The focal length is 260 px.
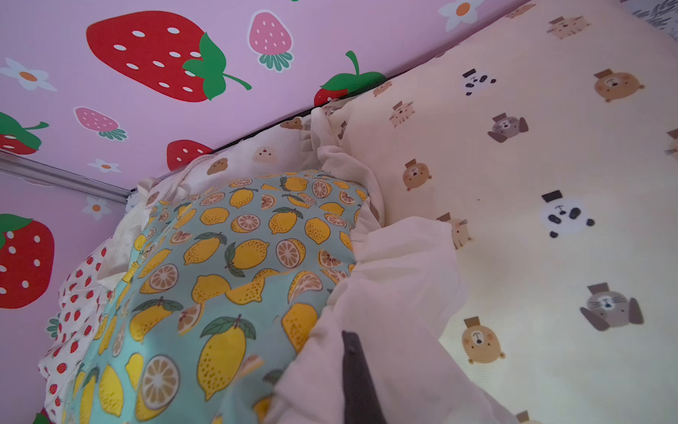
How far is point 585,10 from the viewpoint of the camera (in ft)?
0.875

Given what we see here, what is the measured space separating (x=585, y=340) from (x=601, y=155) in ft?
0.444

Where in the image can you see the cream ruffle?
(393, 277)

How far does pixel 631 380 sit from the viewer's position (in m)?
0.170

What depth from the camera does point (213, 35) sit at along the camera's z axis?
1.255ft

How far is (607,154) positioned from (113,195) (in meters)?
0.997

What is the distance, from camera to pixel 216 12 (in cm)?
35.5

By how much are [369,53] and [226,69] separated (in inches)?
9.64

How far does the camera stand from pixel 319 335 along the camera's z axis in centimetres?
9.0

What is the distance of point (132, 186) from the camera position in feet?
2.431

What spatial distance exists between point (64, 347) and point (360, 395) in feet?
2.274

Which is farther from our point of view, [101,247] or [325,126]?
[101,247]

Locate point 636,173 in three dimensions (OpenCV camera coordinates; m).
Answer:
(0.227, -0.028, 0.197)

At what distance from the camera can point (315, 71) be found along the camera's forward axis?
0.455 metres

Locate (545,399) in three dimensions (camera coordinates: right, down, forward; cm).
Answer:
(14.5, 12.2, 18.5)

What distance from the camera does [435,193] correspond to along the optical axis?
0.841 ft

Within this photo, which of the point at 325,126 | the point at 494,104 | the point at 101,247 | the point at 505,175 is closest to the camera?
the point at 505,175

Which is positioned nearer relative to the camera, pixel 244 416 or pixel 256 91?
pixel 244 416
